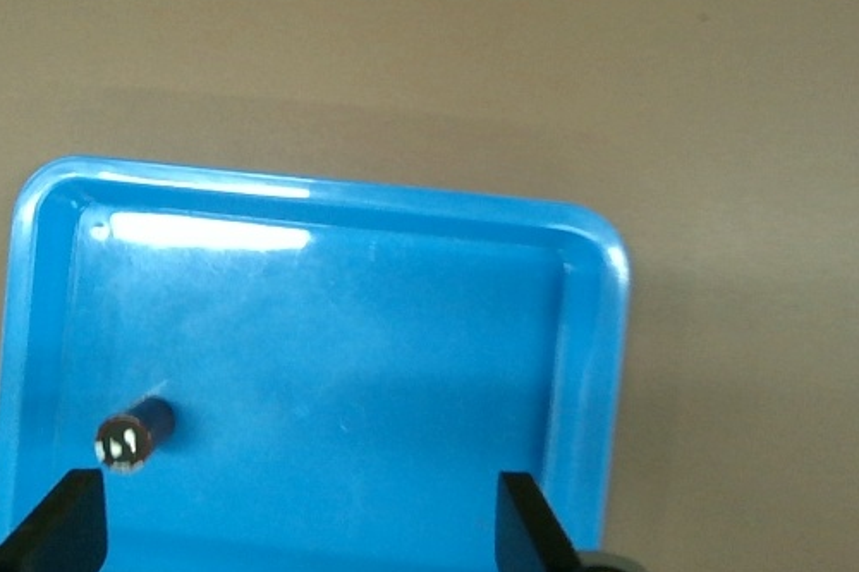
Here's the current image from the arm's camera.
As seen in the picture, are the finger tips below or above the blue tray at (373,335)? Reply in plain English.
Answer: In the picture, the finger tips are below the blue tray at (373,335).
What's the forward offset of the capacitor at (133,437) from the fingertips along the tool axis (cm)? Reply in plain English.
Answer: 17.6cm in the pointing direction.
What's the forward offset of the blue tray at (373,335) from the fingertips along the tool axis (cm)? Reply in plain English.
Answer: 22.2cm in the pointing direction.
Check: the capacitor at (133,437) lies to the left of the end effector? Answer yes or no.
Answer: yes
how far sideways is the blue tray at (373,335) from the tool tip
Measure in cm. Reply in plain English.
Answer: Just about 2.8cm right.
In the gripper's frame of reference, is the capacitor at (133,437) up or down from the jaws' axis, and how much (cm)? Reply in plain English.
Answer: Shift 4.7cm down.
